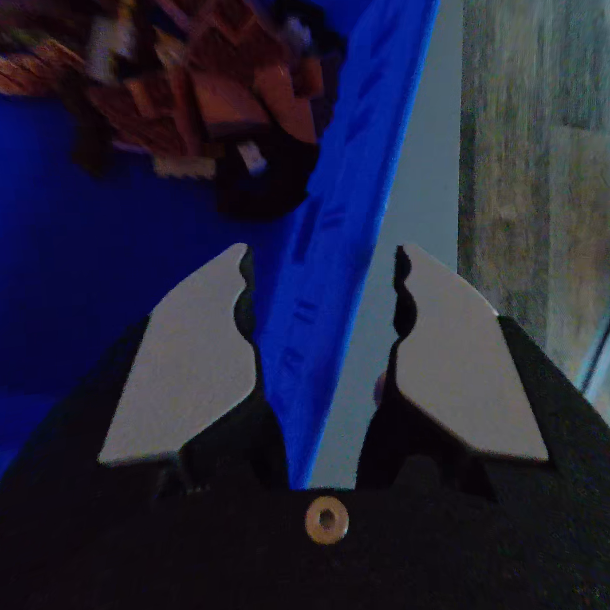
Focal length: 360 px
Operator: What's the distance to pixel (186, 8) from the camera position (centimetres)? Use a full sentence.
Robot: The photo places pixel (186, 8) at a depth of 19.1 centimetres.
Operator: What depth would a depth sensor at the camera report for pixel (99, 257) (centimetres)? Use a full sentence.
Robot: Pixel (99, 257) sits 21.0 centimetres from the camera.
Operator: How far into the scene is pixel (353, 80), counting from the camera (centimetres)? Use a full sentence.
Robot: The estimated depth of pixel (353, 80) from the camera is 19.0 centimetres.
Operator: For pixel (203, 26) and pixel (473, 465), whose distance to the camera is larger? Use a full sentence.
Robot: Comparing pixel (473, 465) and pixel (203, 26), the more distant object is pixel (203, 26).
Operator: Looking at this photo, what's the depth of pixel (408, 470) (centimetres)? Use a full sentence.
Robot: Relative to the camera, pixel (408, 470) sits at a depth of 6.0 centimetres.
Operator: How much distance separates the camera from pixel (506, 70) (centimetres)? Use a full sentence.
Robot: The scene depth at pixel (506, 70) is 94.9 centimetres.
